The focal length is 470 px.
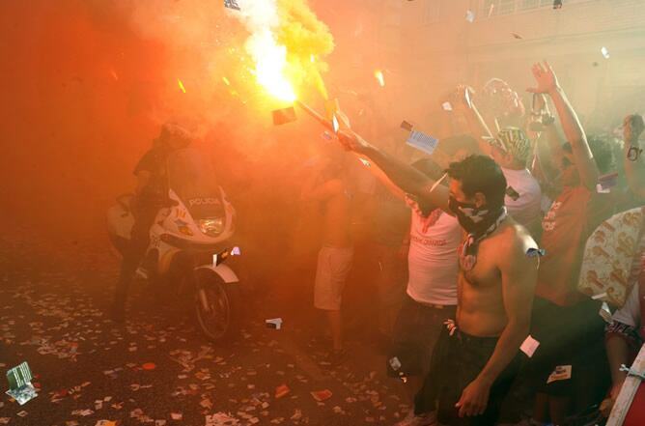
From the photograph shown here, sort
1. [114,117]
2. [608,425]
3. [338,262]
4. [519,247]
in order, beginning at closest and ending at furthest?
1. [608,425]
2. [519,247]
3. [338,262]
4. [114,117]

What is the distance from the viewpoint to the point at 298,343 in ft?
19.4

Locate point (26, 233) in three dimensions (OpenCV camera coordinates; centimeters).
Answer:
(-612, 42, 972)

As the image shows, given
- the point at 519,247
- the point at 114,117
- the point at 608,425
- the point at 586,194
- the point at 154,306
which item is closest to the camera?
the point at 608,425

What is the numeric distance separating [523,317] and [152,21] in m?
9.75

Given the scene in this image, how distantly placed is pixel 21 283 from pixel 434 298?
622cm

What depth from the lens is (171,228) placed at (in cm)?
588

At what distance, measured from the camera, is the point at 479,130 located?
5520 millimetres

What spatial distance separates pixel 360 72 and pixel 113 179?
7622mm

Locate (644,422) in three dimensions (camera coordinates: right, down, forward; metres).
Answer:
(1.61, 1.05, 2.35)

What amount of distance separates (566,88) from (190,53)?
12.9 m

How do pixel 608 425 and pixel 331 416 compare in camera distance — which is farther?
pixel 331 416

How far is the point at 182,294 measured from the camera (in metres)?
6.11

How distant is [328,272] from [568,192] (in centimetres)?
267

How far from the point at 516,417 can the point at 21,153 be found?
41.4 feet

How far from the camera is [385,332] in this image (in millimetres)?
6086

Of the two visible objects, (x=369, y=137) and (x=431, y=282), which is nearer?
(x=431, y=282)

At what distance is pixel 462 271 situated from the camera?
11.3 feet

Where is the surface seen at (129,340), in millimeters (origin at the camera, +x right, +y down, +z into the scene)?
(-2283, 1511, 5574)

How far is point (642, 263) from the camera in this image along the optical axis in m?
3.33

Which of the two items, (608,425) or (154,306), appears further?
(154,306)

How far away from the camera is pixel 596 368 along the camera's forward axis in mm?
4031

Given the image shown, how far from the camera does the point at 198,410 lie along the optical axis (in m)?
4.39
